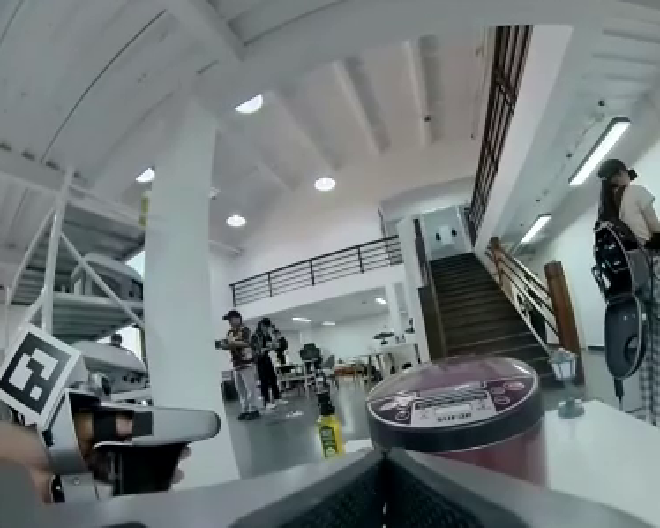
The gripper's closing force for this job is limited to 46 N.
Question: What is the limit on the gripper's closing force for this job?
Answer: The closing force is limited to 46 N.

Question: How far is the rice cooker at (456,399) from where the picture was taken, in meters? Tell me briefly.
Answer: Its depth is about 0.24 m.

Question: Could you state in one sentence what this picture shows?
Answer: The picture shows a wide-angle view of a rice cooker on a white surface in a large indoor workspace with people and a staircase in the background.

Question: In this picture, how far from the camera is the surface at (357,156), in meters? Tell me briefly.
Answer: I'd say 7.79 m.

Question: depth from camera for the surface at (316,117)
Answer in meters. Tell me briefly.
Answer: Close to 6.34 m.

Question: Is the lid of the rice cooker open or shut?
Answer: The lid of the rice cooker is shut.

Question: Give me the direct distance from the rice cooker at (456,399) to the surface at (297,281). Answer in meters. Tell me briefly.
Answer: About 7.85 m, straight-line.

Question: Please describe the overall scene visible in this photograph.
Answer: The photograph shows a spacious white interior with a high ceiling, round ceiling lights, a staircase and an upper level with dark railings. In the foreground, a dark red rice cooker and a bottle of yellow liquid are near a white surface, with parts of a gripper device at the edges of the view. Several people are standing in the room, including one on the right who wears a cap and carries equipment on the back.

